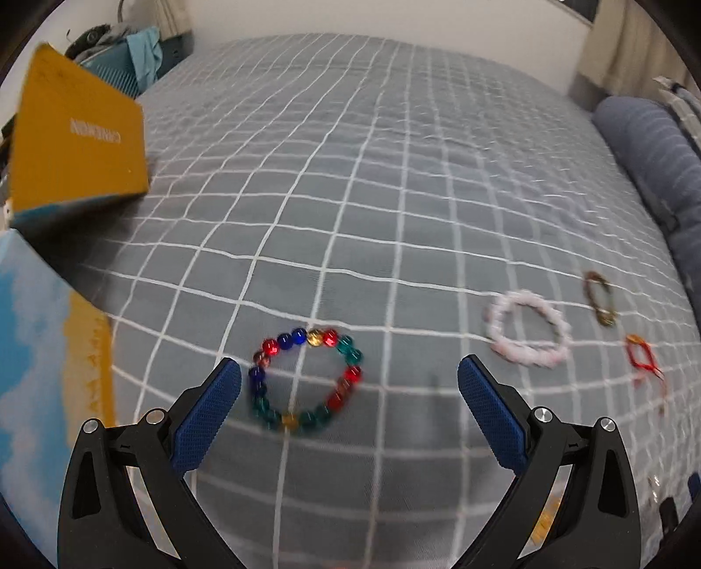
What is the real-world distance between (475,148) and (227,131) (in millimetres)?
357

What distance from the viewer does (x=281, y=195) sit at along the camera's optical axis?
0.228 meters

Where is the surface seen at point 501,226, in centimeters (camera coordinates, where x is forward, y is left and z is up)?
(22.7, -14.8, 6.0)

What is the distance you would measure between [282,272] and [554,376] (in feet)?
0.694

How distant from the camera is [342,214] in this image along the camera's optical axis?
0.716 ft

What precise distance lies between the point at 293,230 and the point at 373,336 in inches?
4.08

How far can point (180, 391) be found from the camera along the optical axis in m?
0.131

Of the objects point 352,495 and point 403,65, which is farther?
point 403,65

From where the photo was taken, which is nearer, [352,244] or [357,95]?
[352,244]

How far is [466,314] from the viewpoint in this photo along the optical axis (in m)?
0.172

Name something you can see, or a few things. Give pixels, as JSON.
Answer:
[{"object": "multicoloured glass-bead bracelet", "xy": [307, 380]}, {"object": "open yellow-and-blue cardboard box", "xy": [75, 145]}]

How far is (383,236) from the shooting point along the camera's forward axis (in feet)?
0.679

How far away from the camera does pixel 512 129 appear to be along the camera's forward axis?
1.266 ft

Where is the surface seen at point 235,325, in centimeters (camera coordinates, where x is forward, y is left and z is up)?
(15.8, 7.1, -2.4)

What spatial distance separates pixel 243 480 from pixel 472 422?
13.3 cm

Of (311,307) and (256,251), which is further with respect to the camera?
(256,251)

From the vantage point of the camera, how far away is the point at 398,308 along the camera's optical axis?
17.3cm

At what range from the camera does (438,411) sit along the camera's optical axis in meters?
0.136
